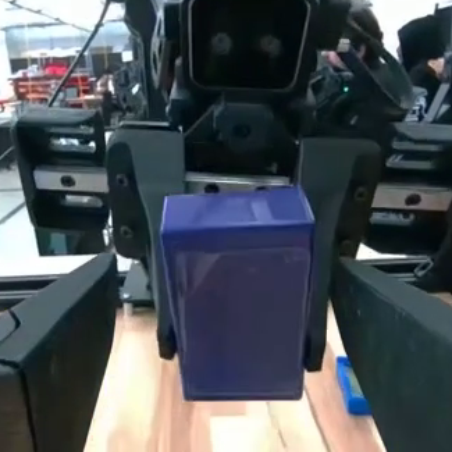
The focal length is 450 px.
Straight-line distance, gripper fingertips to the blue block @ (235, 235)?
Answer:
around 0.016 meters
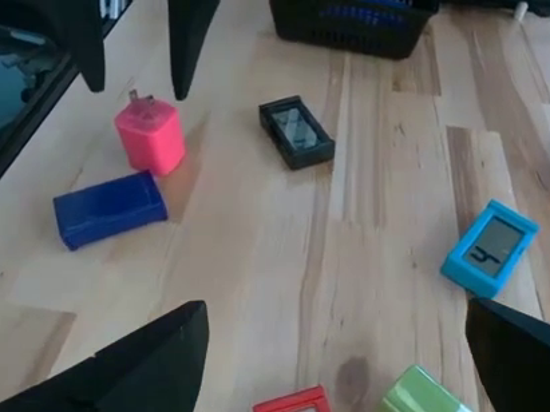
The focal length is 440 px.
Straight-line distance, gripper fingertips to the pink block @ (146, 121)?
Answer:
around 0.230 meters
